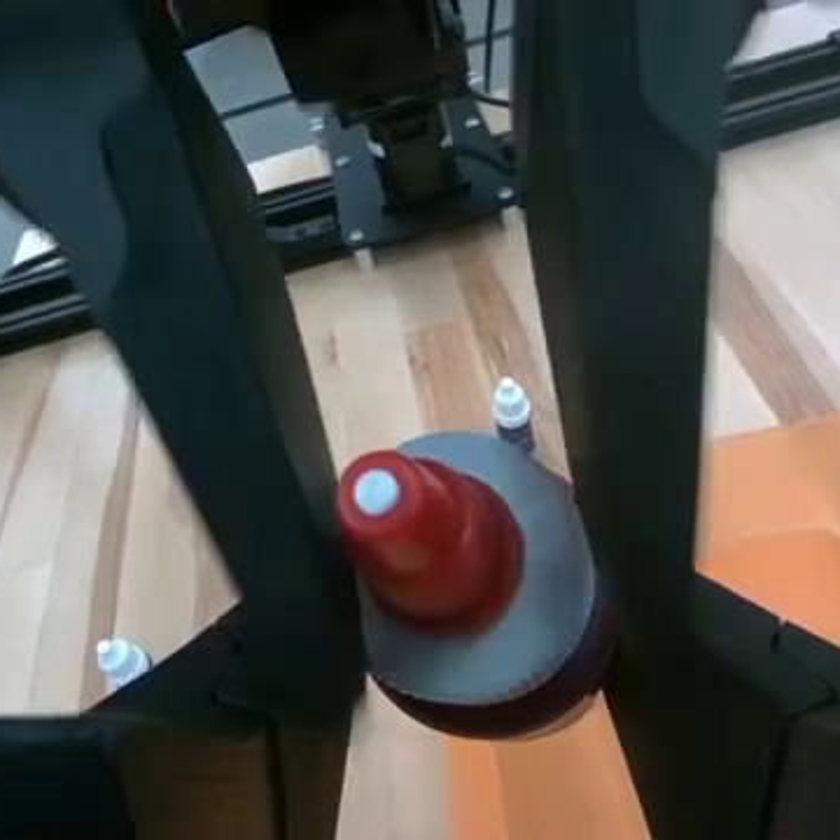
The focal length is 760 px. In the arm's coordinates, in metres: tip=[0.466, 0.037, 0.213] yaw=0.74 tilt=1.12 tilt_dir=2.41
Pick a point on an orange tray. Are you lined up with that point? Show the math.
Orange tray: pixel (834, 540)
Where the gripper would land if lowered straight down: (472, 553)
Offset right in the image: about 0.139 m
Offset up in the image: about 0.127 m
Image right, in the arm's axes = (cos(yaw), sin(yaw)) = (cos(0.74), sin(0.74)) = (0.738, 0.674)
Image up, in the arm's axes = (-sin(yaw), cos(yaw)) = (-0.674, 0.738)
Move = offset right * image right + offset up * image up = 0.139 * (0.738, 0.674) + 0.127 * (-0.674, 0.738) = (0.017, 0.187) m
Target = tip + move = (0.466, 0.037) + (0.017, 0.187) = (0.483, 0.224) m
Length of the move = sqrt(0.017^2 + 0.187^2) = 0.188 m
Lined up (within 0.02 m)? 0.188 >= 0.02, so no
